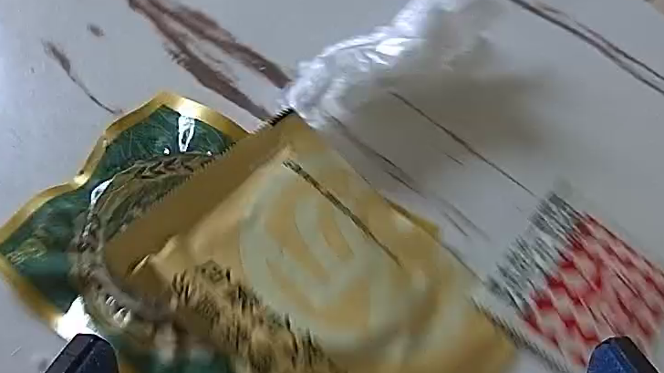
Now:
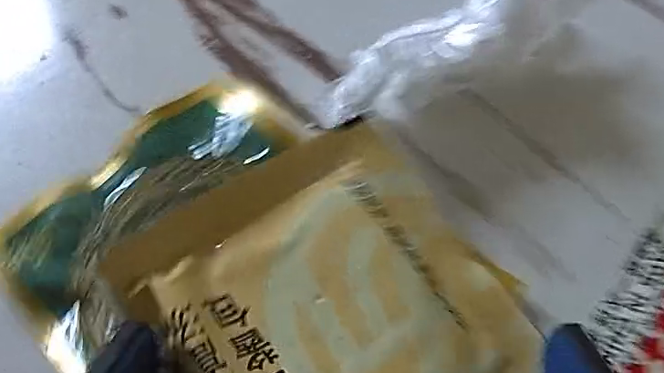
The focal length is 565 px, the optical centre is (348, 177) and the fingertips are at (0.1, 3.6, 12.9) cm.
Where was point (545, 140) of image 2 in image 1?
[461, 132]
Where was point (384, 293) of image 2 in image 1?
[332, 242]
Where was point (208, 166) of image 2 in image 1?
[178, 160]
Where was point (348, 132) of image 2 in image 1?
[283, 123]
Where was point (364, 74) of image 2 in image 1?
[313, 78]
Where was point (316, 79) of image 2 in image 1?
[270, 86]
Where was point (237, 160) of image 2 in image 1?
[201, 153]
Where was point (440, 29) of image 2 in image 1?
[371, 42]
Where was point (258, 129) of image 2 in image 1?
[214, 127]
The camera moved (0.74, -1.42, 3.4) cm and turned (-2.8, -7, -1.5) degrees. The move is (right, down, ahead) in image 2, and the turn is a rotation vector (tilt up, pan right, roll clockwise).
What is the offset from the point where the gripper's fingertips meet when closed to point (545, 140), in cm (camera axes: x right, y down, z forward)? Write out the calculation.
Same point in image 1: (461, 132)
Lens distortion: small
Corrected for the turn = (461, 132) rotated by (2.8, 7, 1.5) degrees = (537, 106)
Disparity in y = 106 − 140 = -34 px
Pixels from centre = 106 − 177 = -71 px
Depth = (focal length × move down − pixels from centre × move ahead) ÷ disparity = (565 × (-1.42) − (-71) × 3.4) ÷ (-34) = (-802.3 − (-241.4)) ÷ (-34) = -560.9 ÷ (-34) = 16.5 cm
Right of the camera ≈ 6.0 cm
Down from the camera ≈ -1.1 cm
Offset = (right, down, depth) − fingertips = (6.0, -1.1, 16.5) − (0.1, 3.6, 12.9) = (5.9, -4.7, 3.6) cm
Between the fingers? no
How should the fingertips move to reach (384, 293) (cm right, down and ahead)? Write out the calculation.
Same point in image 1: (332, 242)
Lens distortion: small
Corrected for the turn = (332, 242) rotated by (2.8, 7, 1.5) degrees = (400, 215)
Disparity in y = 215 − 293 = -78 px
Pixels from centre = 215 − 177 = 38 px
Depth = (focal length × move down − pixels from centre × move ahead) ÷ disparity = (565 × (-1.42) − 38 × 3.4) ÷ (-78) = (-802.3 − 129.2) ÷ (-78) = -931.5 ÷ (-78) = 11.9 cm
Right of the camera = (x − centre x) × depth ÷ focal length = (384 − 348) × 11.9 ÷ 565 = 0.8 cm
Down from the camera = (y − centre y) × depth ÷ focal length = (293 − 177) × 11.9 ÷ 565 = 2.4 cm
Offset = (right, down, depth) − fingertips = (0.8, 2.4, 11.9) − (0.1, 3.6, 12.9) = (0.7, -1.2, -1.0) cm
Between the fingers? maybe
